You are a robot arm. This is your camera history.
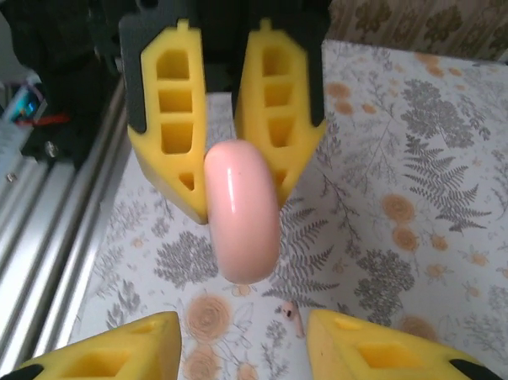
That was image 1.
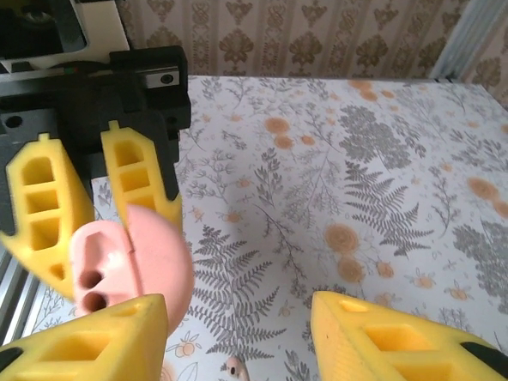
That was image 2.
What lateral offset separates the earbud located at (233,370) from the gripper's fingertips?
2 millimeters left
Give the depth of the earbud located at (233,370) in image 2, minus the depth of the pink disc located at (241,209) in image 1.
197 millimeters
